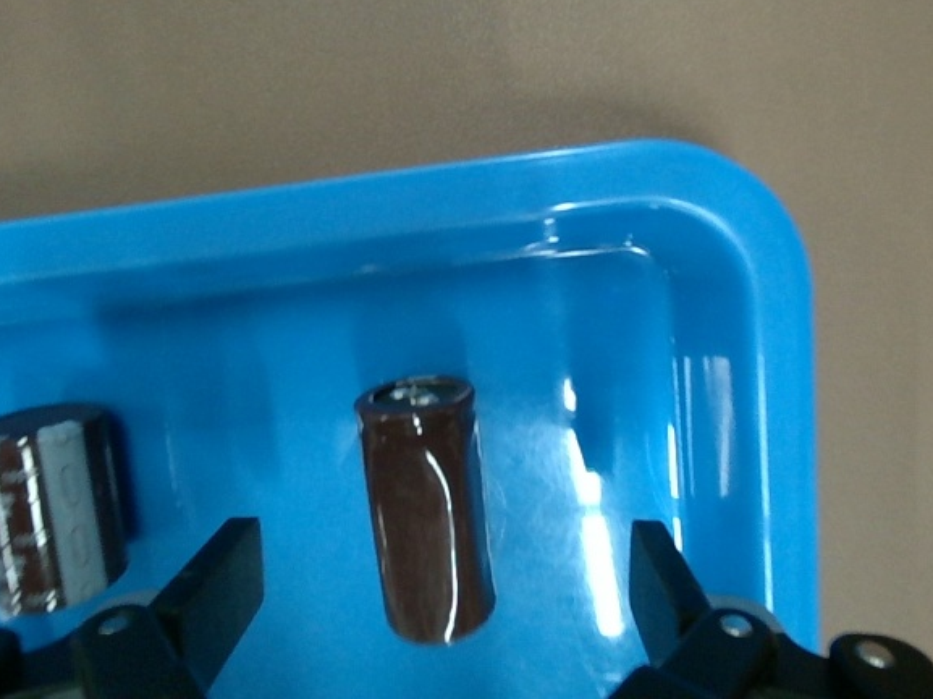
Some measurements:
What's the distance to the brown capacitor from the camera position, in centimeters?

14.8

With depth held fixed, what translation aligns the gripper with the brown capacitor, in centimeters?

left by 0.3; up by 1.9

